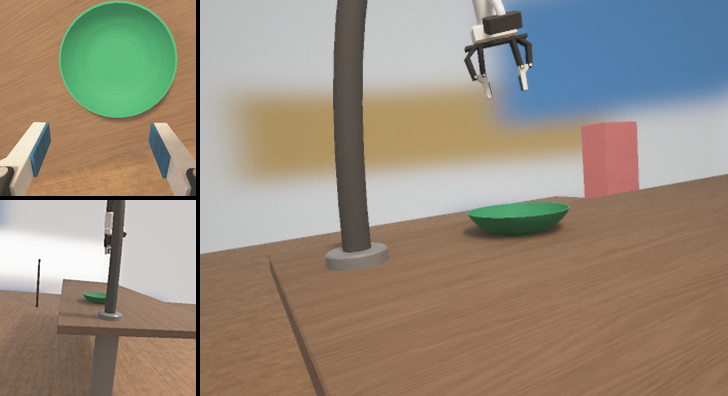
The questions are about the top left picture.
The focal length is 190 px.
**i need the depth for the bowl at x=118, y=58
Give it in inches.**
About 12.9 inches

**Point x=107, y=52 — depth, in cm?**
About 32.6 centimetres

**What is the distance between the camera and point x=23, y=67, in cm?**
About 36.9 centimetres

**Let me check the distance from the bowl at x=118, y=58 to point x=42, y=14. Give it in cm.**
About 15.4 centimetres

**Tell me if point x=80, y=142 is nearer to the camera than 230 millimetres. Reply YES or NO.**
NO

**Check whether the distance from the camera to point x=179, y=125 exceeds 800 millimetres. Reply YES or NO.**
NO

